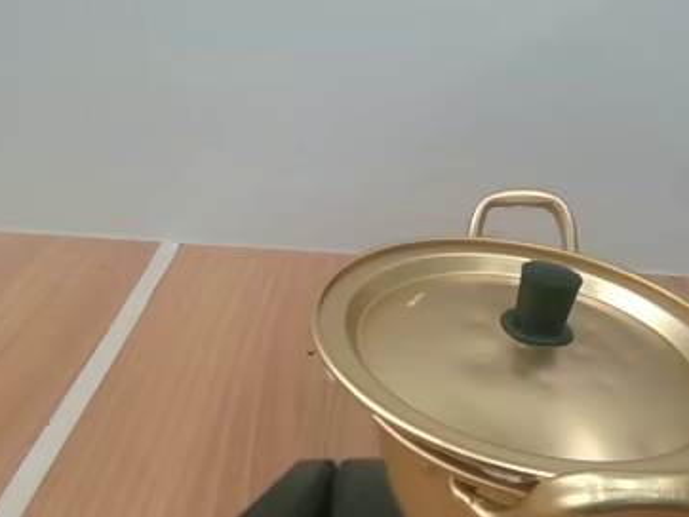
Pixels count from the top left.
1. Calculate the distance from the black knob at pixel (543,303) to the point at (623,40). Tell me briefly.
Around 22.4 centimetres, point to point.
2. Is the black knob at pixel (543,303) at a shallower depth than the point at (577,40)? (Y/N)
Y
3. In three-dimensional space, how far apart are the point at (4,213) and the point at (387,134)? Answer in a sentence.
That's roughly 25.7 centimetres.
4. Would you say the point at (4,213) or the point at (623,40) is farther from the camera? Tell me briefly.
The point at (4,213), I'd say.
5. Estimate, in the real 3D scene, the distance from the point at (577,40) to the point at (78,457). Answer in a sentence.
The distance is about 33.8 centimetres.
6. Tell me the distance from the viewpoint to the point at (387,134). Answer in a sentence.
The camera is 45.9 centimetres from the point at (387,134).
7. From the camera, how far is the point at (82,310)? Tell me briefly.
Maybe 43.2 centimetres.
